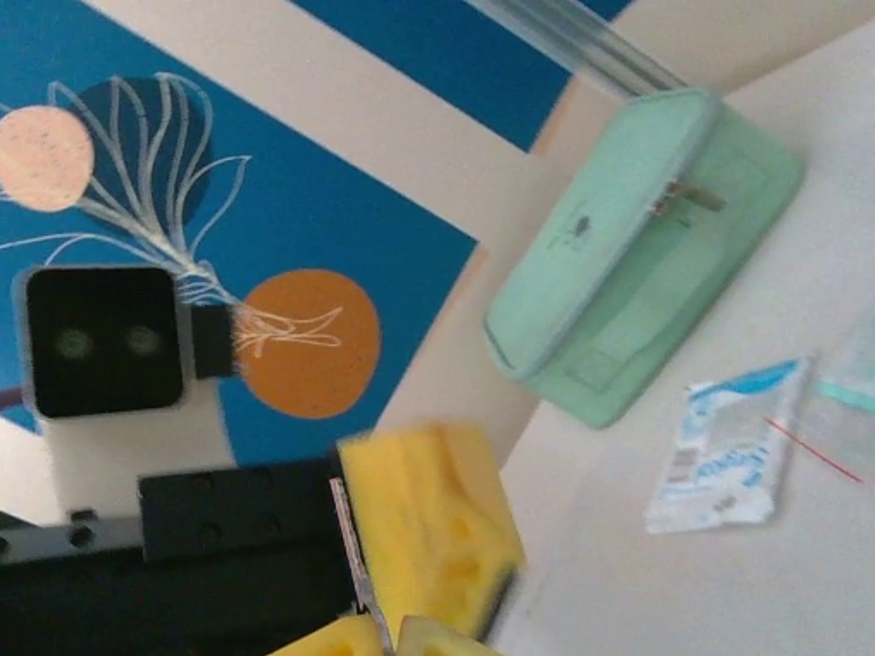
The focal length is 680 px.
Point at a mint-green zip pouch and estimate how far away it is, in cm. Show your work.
Location: (681, 188)
Endpoints: (531, 386), (735, 114)
Size in pixels = √((735 - 531)² + (386 - 114)²) = 340 px
True size ≈ 23.5 cm
Distance from the camera = focal length · true size / size in pixels = 680 · 23.5 / 340 = 47.0 cm
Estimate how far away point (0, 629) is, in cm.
15.0
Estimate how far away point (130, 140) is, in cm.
68.1
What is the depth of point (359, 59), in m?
0.696
